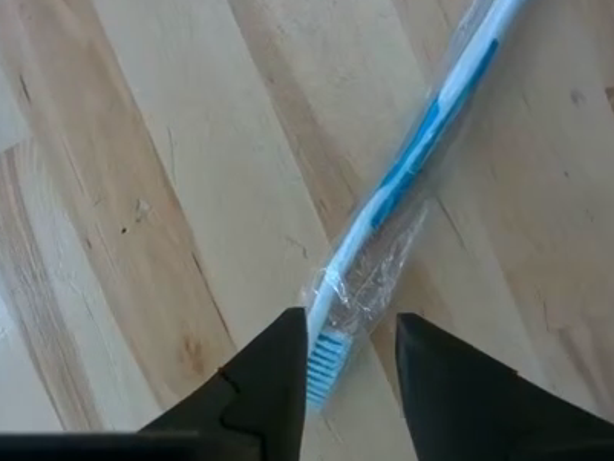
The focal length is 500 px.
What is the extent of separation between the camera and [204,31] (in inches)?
6.37

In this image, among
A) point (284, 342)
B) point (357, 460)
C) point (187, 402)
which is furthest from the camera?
point (357, 460)

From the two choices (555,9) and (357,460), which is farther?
(357,460)

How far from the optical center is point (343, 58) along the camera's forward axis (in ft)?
0.50

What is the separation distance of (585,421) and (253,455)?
1.62 inches

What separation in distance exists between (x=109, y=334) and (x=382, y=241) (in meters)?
0.11

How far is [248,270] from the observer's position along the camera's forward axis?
0.17 metres

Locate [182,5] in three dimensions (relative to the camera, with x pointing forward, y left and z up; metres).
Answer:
(0.162, 0.040, 0.073)

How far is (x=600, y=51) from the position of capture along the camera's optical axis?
0.14 meters

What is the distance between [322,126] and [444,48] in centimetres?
4.3

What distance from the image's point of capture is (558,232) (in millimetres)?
146

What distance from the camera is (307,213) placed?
16.2cm

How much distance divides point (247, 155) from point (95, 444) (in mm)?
135

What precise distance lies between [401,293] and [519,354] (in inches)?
1.60

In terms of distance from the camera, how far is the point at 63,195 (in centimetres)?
18.1

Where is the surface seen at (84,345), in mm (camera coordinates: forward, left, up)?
(187, 85, -44)

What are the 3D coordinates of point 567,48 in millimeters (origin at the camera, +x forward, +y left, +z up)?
(139, -73, 51)

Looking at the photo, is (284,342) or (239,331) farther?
(239,331)

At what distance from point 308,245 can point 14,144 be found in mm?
116

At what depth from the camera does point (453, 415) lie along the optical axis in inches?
2.88

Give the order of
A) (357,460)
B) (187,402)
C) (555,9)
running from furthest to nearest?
1. (357,460)
2. (555,9)
3. (187,402)

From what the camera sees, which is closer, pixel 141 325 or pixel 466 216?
pixel 466 216

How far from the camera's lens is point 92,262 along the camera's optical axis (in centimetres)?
18.2
